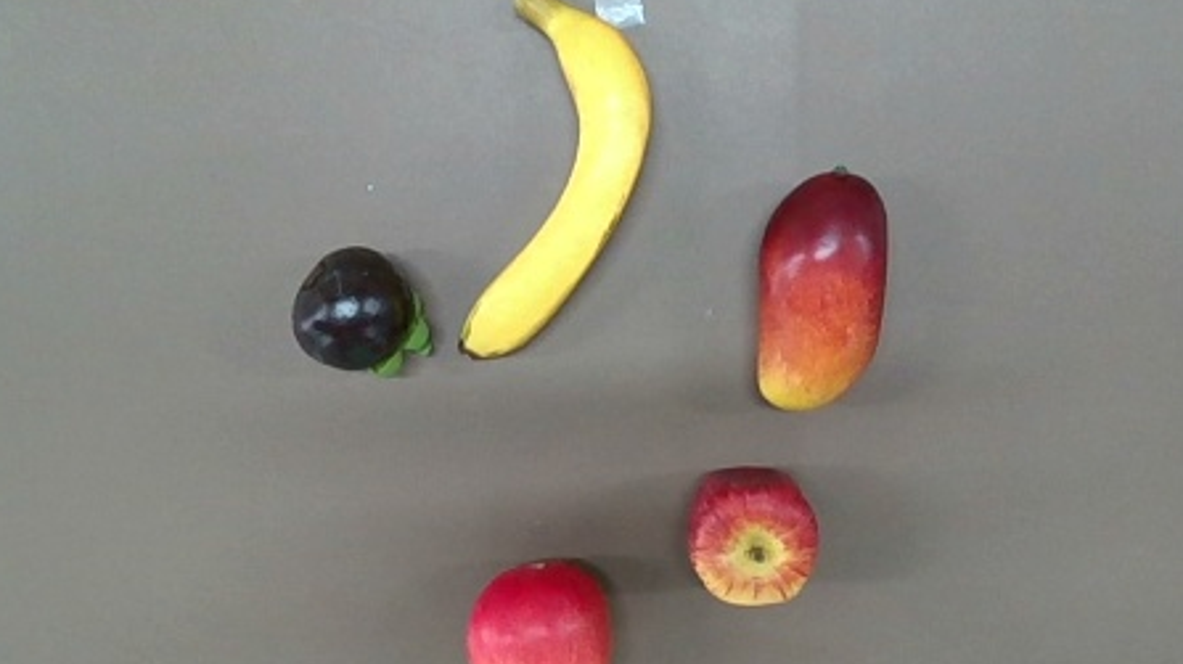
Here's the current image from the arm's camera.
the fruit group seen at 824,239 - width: 6.0 cm.
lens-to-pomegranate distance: 51.8 cm.
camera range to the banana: 50.7 cm.
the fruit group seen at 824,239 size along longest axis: 11.6 cm.
